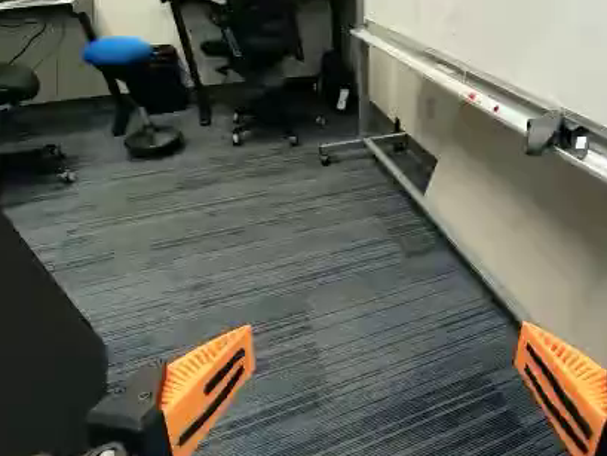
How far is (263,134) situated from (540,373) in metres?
2.583

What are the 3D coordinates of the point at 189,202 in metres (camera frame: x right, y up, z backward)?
(-0.561, 0.122, -1.961)

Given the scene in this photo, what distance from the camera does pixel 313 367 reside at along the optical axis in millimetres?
1093

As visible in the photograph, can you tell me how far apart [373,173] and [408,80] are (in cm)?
56.4

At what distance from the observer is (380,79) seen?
240.4cm

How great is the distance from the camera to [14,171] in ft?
7.744

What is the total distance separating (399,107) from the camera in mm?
2191

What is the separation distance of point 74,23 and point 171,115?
31.22 inches

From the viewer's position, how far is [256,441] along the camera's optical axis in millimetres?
948

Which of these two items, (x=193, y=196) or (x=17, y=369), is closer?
(x=17, y=369)

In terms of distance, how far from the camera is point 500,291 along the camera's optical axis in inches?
44.17

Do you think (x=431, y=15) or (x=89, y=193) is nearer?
(x=431, y=15)

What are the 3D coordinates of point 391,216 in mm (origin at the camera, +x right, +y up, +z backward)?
(423, 59, -1676)

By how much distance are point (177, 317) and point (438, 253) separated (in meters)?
1.032

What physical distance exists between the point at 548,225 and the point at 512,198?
17.2cm

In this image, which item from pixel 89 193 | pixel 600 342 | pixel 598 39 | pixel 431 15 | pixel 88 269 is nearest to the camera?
pixel 598 39

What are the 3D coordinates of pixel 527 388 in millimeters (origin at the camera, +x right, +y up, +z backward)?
(658, -476, -910)

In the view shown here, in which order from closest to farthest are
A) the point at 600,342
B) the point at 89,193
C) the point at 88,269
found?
the point at 600,342 < the point at 88,269 < the point at 89,193

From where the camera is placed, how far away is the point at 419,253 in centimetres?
144.0

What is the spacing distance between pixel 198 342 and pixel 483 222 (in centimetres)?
110.7

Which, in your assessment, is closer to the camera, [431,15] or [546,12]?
[546,12]

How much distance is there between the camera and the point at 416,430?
0.886m

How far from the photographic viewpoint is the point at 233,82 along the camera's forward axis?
3247mm
